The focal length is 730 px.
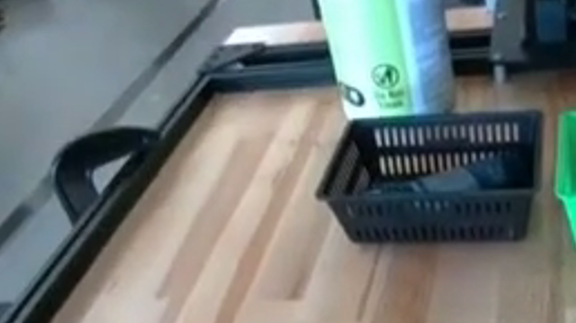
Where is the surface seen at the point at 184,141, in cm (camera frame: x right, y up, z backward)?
(-9.6, 1.7, -75.0)

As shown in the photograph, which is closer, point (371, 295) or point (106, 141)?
point (371, 295)

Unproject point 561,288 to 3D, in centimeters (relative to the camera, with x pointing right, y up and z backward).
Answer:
(17.6, -8.1, -44.3)

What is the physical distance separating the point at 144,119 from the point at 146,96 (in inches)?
8.77

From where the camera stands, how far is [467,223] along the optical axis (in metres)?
0.492

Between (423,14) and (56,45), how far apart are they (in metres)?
3.580

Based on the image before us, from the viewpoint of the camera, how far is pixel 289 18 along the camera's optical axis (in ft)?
11.846

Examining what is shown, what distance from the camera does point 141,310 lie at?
1.768 ft

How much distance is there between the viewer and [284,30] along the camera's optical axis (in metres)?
0.928

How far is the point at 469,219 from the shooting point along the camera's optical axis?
487 millimetres

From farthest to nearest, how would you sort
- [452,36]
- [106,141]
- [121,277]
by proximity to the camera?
[452,36]
[106,141]
[121,277]

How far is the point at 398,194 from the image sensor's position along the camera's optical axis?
0.494m

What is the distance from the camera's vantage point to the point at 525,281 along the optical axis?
1.498 feet

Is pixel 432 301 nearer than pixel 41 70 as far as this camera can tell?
Yes

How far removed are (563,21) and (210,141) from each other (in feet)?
1.181

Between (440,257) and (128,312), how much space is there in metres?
0.225

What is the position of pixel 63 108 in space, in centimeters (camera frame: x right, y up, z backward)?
(-89.0, 20.3, -330.3)

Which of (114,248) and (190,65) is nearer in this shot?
(114,248)

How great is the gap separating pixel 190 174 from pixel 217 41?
114.80 inches

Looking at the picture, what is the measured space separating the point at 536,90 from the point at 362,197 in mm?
270

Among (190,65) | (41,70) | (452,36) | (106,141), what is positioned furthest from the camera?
(41,70)

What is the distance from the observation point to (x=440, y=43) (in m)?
0.650

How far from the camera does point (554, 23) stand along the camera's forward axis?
688 mm
